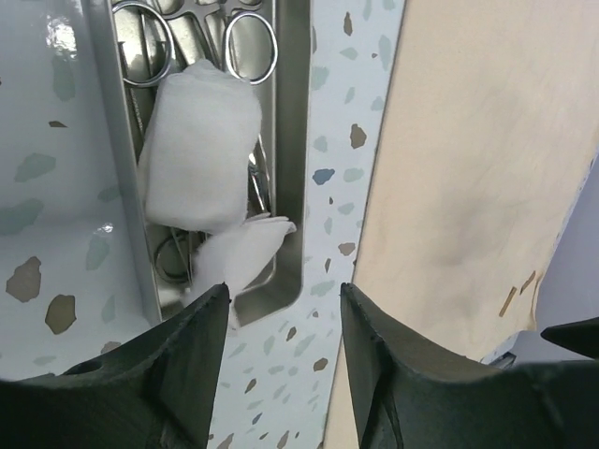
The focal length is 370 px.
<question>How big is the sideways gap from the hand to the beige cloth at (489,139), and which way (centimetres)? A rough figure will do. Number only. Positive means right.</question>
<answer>21</answer>
